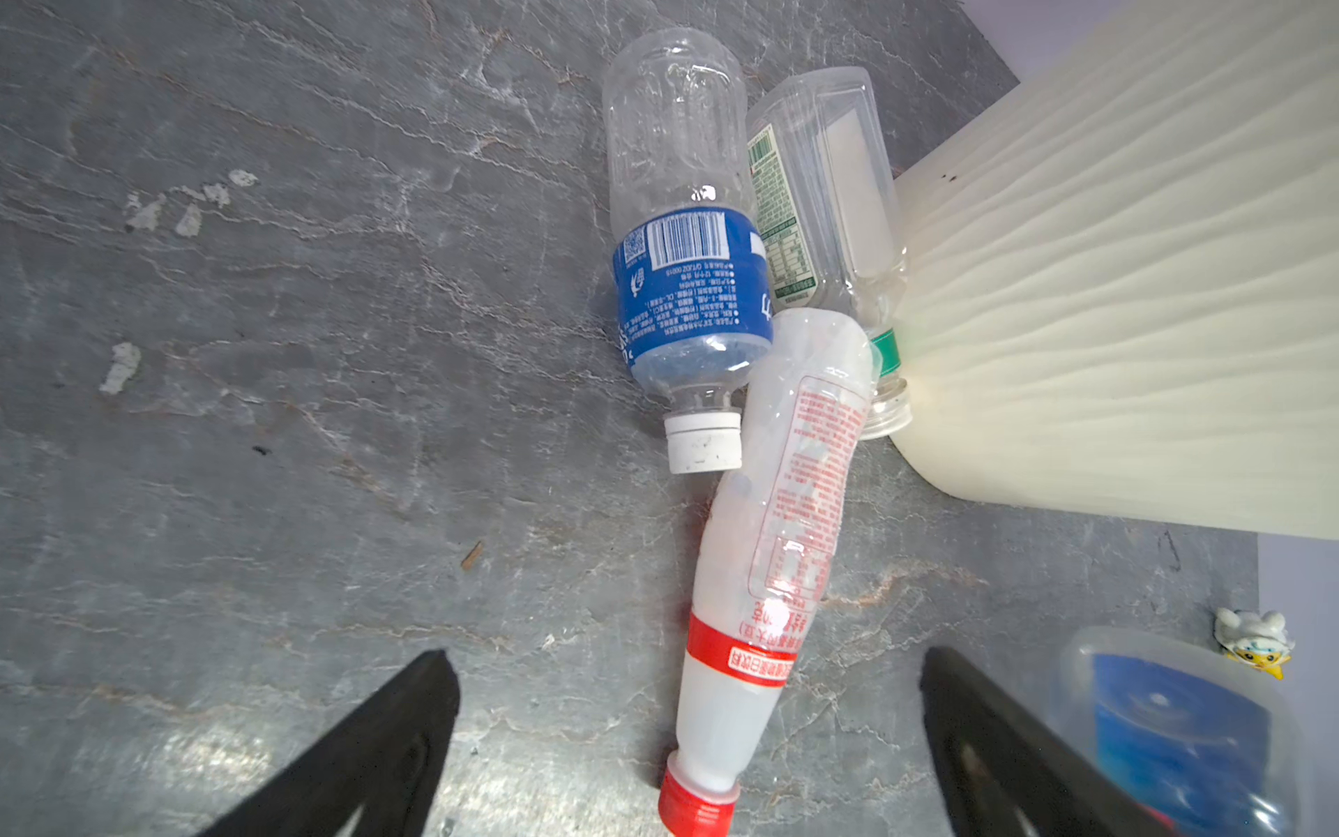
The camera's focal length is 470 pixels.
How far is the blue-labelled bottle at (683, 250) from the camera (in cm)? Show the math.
Actual span ≈ 5.8 cm
Opposite edges: (613, 257), (761, 243)
Span in pixels = √((761 - 613)² + (257 - 243)²) = 149 px
Distance from the camera = focal length · actual span / span in pixels = 470 · 5.8 / 149 = 18.3 cm
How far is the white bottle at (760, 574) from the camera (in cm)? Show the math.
Actual span ≈ 5.0 cm
Opposite edges: (699, 559), (822, 591)
Span in pixels = √((822 - 699)² + (591 - 559)²) = 127 px
Distance from the camera = focal length · actual span / span in pixels = 470 · 5.0 / 127 = 18.5 cm
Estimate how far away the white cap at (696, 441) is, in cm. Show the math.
Actual span ≈ 2.8 cm
Opposite edges: (668, 444), (740, 438)
Span in pixels = √((740 - 668)² + (444 - 438)²) = 72 px
Distance from the camera = focal length · actual span / span in pixels = 470 · 2.8 / 72 = 18.3 cm
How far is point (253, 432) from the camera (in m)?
0.157
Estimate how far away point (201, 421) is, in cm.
15.1
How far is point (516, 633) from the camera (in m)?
0.186
